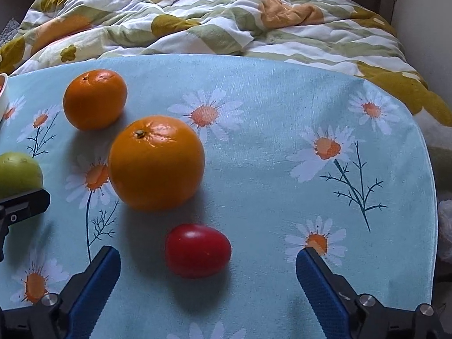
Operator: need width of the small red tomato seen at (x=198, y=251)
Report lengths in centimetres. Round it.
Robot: My estimate is 3 cm.
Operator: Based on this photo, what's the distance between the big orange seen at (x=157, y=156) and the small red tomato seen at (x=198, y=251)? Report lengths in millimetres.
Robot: I'd say 51 mm.
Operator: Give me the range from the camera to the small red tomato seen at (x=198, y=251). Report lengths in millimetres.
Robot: It's about 117 mm away.
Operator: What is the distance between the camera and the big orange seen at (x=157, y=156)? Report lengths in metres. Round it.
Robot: About 0.12 m.
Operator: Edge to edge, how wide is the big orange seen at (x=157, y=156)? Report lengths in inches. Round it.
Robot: About 2 in, judging by the image.
